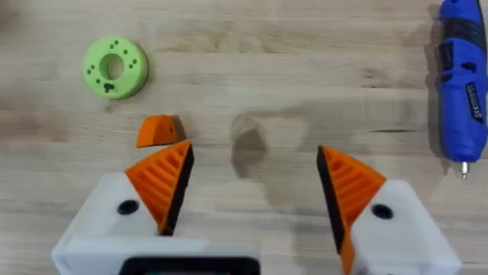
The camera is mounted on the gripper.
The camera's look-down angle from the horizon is 84 deg.
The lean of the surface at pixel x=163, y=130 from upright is 7 deg.
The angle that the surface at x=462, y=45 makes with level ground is 19 deg.
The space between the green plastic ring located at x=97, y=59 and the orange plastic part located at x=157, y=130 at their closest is 0.058 metres.
